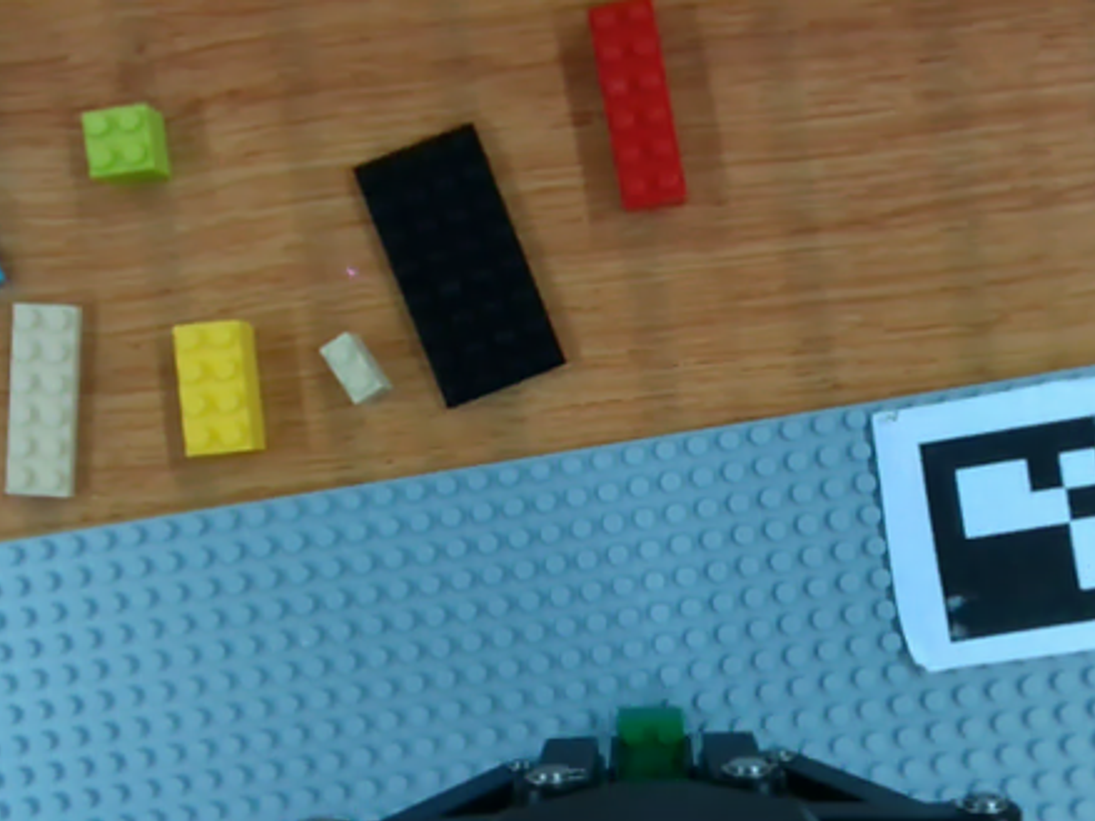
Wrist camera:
<question>If the camera wanted to lean toward the small green brick at pixel 125,128, which way would it lean, right or left?
(A) right (B) left</question>
<answer>B</answer>
<question>Would the yellow brick at pixel 218,375 be right of centre in a horizontally flipped copy of this image?
(A) no (B) yes</question>
<answer>B</answer>
<question>If this photo were flipped horizontally, which side would the yellow brick at pixel 218,375 be on, left or right?
(A) left (B) right</question>
<answer>B</answer>
